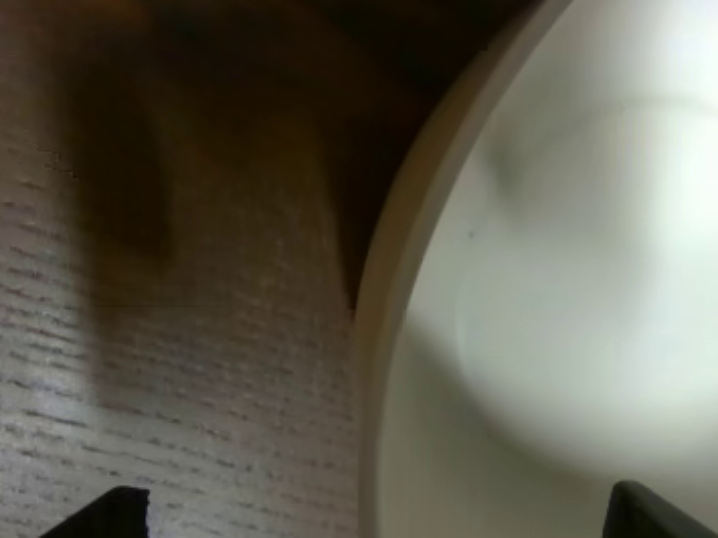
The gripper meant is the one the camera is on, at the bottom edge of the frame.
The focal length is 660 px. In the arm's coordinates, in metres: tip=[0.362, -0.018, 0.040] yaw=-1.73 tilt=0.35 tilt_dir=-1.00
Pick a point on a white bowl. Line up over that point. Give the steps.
White bowl: at (684, 278)
Spot straight below the gripper: (295, 387)
Error right in the picture ≈ 0.097 m
Error up in the picture ≈ 0.021 m
Picture right, in the arm's axes = (cos(yaw), sin(yaw)) = (cos(-1.73), sin(-1.73)) = (-0.159, -0.987)
Picture up, in the arm's axes = (-sin(yaw), cos(yaw)) = (0.987, -0.159)
Move = error right * picture right + error up * picture up = 0.097 * (-0.159, -0.987) + 0.021 * (0.987, -0.159) = (0.005, -0.099) m
Goal = tip + move = (0.362, -0.018) + (0.005, -0.099) = (0.367, -0.117) m
Distance to move = sqrt(0.005^2 + (-0.099)^2) = 0.099 m
Lined up already (within 0.02 m)? 0.099 >= 0.02, so no
